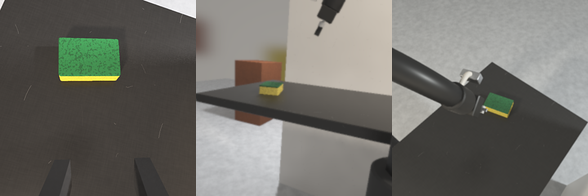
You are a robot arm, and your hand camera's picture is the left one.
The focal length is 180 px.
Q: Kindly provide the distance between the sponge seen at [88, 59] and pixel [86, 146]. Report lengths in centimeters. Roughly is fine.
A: Estimated: 16 cm.
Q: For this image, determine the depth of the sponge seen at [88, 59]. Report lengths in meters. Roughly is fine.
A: About 0.32 m from the camera.
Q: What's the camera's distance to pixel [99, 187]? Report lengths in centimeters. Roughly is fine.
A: Close to 31 cm.
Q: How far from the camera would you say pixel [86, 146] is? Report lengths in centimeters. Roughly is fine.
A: Its depth is about 32 cm.
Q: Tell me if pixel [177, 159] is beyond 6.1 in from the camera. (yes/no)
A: yes
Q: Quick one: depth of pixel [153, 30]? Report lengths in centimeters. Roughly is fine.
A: Approximately 39 cm.
